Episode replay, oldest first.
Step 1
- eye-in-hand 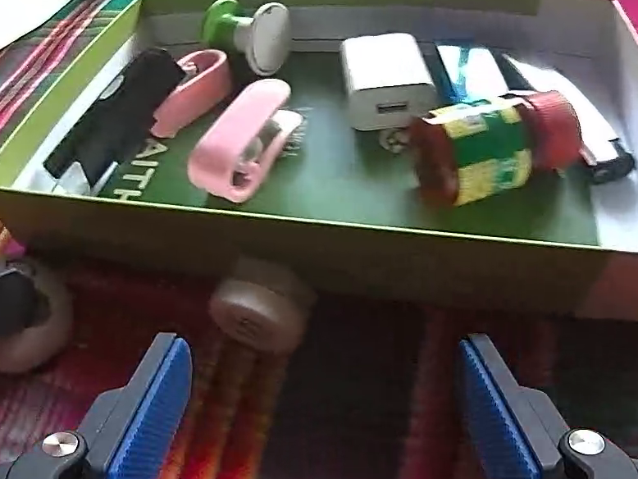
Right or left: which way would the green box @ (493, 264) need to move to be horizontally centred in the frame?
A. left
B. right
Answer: A
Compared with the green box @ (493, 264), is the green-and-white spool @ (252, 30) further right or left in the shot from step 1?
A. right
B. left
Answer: B
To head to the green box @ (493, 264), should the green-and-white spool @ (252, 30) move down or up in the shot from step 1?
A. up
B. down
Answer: B
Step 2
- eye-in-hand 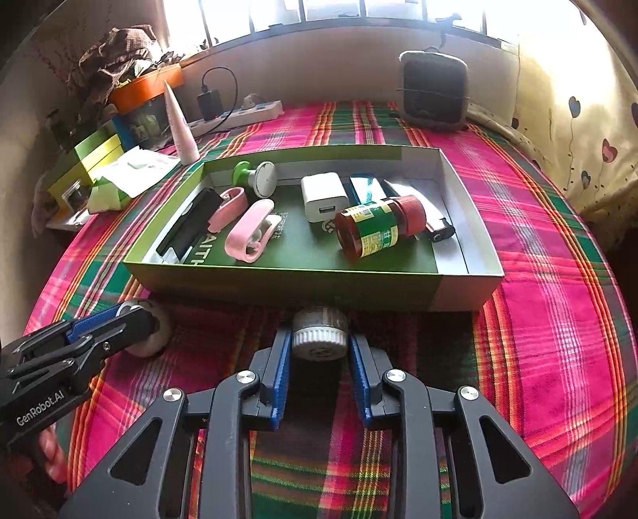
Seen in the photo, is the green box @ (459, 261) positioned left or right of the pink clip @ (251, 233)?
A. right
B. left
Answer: A
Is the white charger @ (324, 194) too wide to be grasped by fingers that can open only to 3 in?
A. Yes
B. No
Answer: B
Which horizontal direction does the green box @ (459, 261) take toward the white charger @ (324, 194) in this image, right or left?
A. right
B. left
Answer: B
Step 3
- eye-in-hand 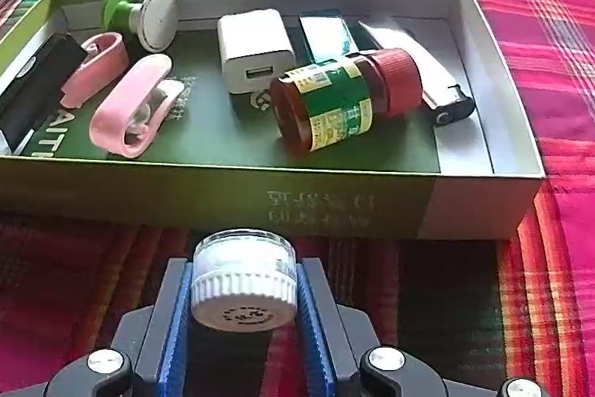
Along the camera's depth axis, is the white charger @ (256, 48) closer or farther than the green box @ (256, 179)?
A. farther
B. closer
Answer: A
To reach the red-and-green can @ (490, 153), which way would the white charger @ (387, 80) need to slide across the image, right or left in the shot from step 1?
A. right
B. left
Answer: A
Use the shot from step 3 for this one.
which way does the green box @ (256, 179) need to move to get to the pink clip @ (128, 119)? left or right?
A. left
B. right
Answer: A
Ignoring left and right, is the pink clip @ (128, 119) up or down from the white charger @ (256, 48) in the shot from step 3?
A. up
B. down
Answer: B
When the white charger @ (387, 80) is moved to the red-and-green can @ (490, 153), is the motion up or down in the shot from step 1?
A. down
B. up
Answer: A
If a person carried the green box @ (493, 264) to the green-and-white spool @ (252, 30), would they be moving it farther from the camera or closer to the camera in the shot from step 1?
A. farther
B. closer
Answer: A
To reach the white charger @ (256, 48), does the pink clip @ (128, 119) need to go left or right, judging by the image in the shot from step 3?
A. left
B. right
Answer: B
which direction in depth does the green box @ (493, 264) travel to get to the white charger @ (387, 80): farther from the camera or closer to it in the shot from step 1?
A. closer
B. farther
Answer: B
